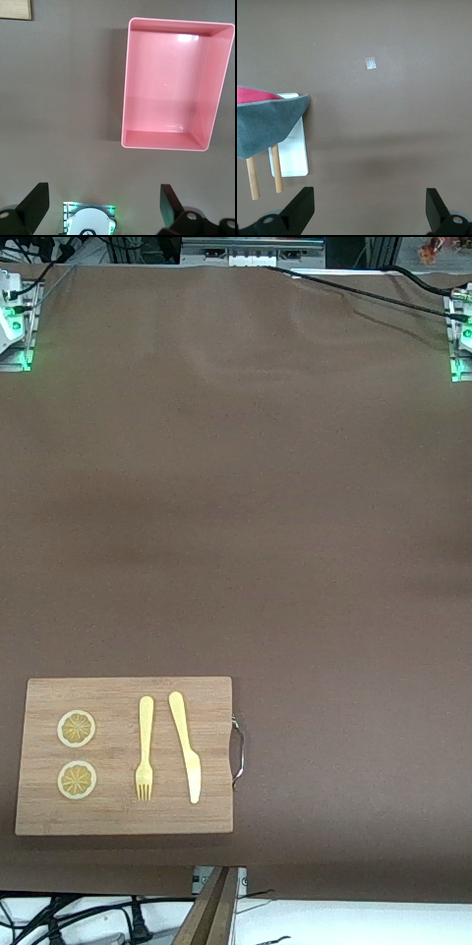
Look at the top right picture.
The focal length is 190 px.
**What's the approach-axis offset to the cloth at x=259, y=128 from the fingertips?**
21.8 centimeters

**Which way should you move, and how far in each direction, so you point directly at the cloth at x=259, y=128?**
left 23.9 centimeters / up 2.6 centimeters

